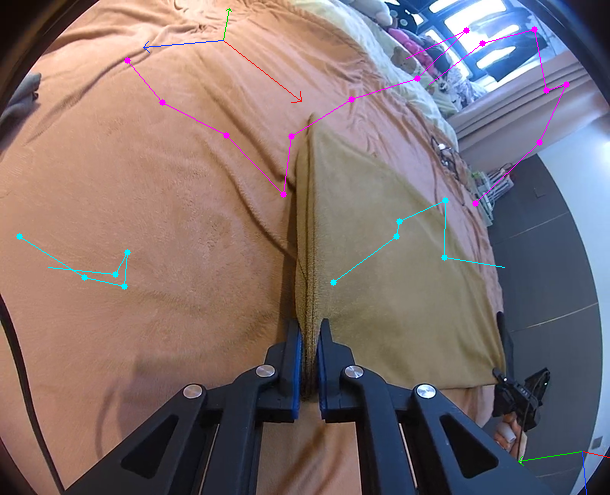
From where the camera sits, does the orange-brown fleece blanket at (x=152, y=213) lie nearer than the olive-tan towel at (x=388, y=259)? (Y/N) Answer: Y.
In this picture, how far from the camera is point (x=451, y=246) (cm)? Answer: 37.6 centimetres.
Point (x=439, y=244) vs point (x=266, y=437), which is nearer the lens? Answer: Point (x=266, y=437).
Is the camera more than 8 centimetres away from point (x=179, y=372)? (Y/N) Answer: Y.
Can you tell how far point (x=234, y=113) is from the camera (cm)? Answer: 20.2 centimetres.
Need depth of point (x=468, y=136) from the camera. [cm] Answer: 119.8 centimetres.
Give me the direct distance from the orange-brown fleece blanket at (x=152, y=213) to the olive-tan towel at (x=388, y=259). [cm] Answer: 22.4 centimetres.
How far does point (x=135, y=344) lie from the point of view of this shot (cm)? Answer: 10.3 centimetres.
